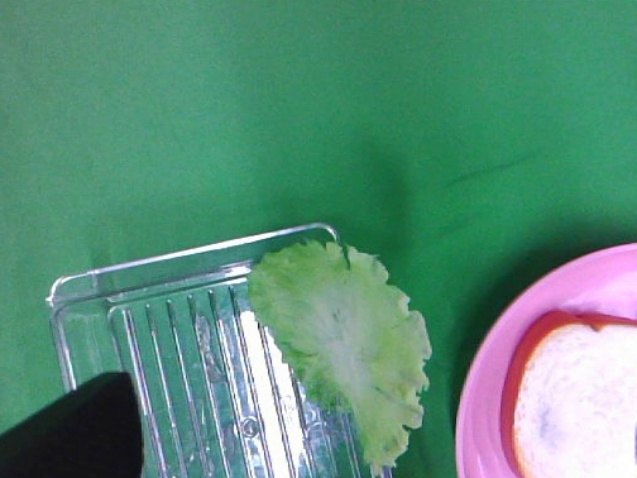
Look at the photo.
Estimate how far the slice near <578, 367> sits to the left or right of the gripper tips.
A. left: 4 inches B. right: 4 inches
B. right: 4 inches
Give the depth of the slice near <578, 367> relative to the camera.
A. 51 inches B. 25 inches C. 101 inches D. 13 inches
D. 13 inches
